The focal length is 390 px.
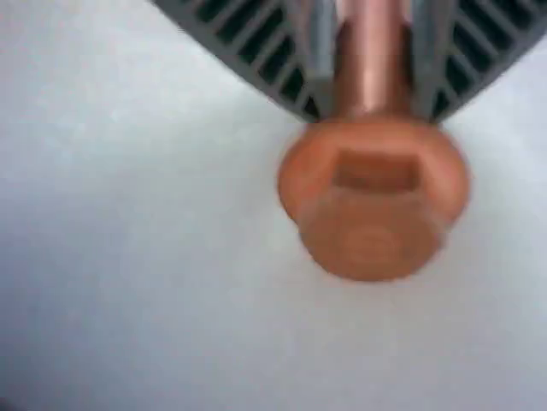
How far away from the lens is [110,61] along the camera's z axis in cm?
12.2

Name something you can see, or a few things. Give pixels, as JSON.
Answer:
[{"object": "copper-coloured flanged bolt", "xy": [373, 196]}]
